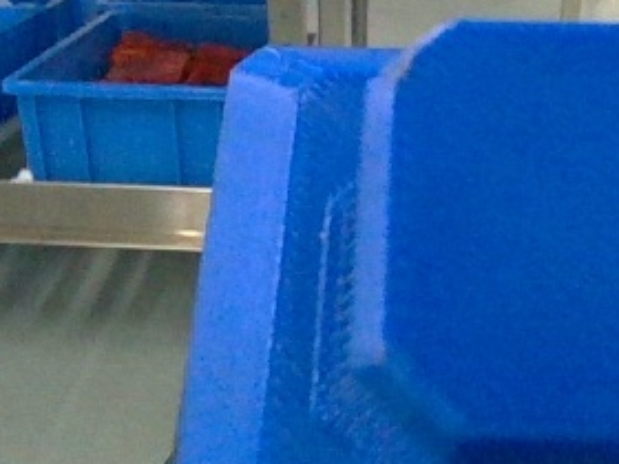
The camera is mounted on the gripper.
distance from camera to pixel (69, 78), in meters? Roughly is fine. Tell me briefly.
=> Relative to the camera, pixel (69, 78) sits at a depth of 1.52 meters.
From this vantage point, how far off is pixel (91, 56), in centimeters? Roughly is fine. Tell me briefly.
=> The depth of pixel (91, 56) is 161 centimeters.
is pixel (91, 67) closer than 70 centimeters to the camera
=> no
